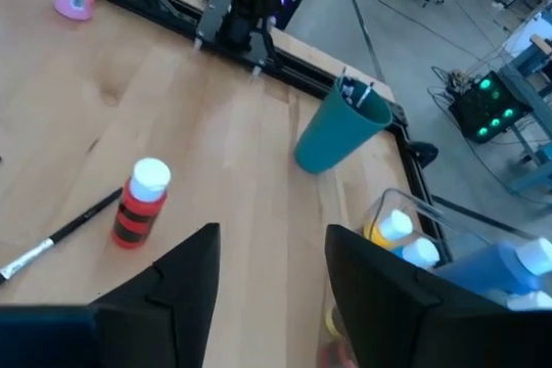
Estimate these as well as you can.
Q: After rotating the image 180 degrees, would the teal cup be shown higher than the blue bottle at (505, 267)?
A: no
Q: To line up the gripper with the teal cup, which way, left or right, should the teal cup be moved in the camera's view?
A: left
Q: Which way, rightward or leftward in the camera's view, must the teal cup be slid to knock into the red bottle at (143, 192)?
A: leftward
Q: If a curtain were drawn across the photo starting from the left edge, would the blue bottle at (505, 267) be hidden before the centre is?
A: no
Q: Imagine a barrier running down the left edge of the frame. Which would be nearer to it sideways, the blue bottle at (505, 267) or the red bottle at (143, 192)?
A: the red bottle
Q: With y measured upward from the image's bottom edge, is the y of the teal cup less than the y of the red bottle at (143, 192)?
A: no
